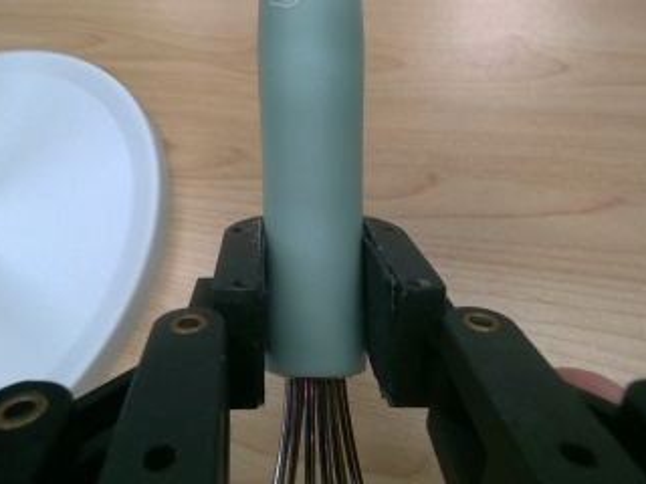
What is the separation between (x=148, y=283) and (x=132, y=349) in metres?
0.026

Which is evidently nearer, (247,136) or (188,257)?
(188,257)

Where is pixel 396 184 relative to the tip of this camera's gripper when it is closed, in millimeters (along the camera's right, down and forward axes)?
(30, -30, 68)

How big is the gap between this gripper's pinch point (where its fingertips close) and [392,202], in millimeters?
74

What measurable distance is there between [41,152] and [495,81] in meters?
0.206

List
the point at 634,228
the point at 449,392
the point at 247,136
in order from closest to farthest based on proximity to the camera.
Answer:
the point at 449,392, the point at 634,228, the point at 247,136

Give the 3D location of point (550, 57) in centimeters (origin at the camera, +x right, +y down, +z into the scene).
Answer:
(9.8, -8.0, 19.8)

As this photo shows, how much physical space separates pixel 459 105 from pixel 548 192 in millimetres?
52

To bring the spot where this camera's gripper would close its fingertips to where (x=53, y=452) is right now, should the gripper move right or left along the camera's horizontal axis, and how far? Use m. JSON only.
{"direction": "left", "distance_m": 0.031}

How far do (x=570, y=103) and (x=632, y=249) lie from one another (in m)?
0.065

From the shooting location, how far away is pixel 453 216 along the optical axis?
17.3cm

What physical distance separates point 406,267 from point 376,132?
0.395 ft

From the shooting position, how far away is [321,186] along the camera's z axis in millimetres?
90

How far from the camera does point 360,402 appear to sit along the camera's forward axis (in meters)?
0.149

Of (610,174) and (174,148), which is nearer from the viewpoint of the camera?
(610,174)

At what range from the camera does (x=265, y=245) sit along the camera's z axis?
0.096 meters

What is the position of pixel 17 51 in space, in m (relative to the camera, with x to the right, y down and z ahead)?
(-0.176, -0.110, 0.237)

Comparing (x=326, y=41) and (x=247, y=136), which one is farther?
(x=247, y=136)

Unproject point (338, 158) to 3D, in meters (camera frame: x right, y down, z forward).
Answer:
(0.003, -0.017, 0.091)

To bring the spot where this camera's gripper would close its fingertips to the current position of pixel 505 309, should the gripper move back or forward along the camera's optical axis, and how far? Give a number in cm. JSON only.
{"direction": "forward", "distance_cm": 4.5}

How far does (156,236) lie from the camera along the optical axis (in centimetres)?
17.2

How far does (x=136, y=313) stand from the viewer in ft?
0.537

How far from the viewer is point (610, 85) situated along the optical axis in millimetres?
189

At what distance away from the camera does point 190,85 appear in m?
0.213

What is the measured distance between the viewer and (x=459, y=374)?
68 mm

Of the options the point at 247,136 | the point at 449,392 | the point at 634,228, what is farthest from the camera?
the point at 247,136

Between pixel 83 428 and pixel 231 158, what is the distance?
0.148m
